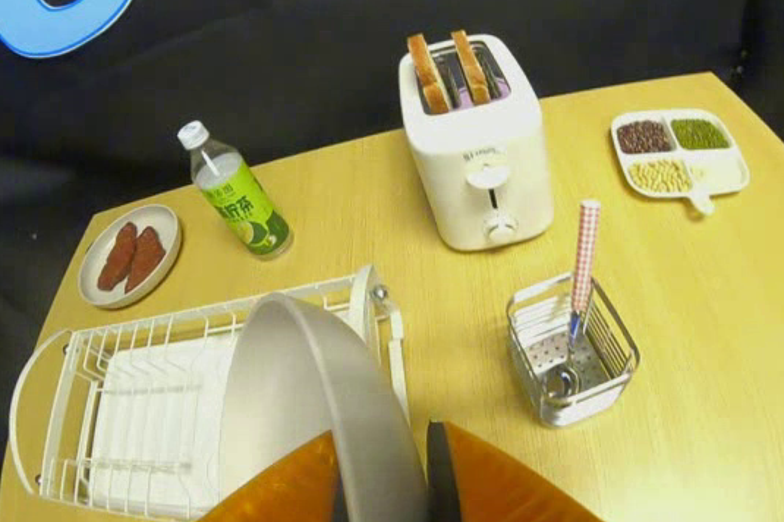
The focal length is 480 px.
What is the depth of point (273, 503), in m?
0.09
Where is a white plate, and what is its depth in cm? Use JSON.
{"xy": [151, 216], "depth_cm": 69.0}
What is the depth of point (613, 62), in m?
0.73
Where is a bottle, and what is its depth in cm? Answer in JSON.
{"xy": [217, 169], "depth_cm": 46.9}
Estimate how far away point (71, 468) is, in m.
0.40
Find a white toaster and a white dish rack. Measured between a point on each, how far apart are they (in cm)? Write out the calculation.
White toaster: at (478, 142), depth: about 38.3 cm
White dish rack: at (132, 425), depth: about 43.5 cm
Offset across the image: about 48.9 cm
Depth offset = 43.5 - 38.3 = 5.2 cm
Straight-line distance = sqrt(offset across the image^2 + depth offset^2) = sqrt(48.9^2 + 5.2^2) = 49.2 cm
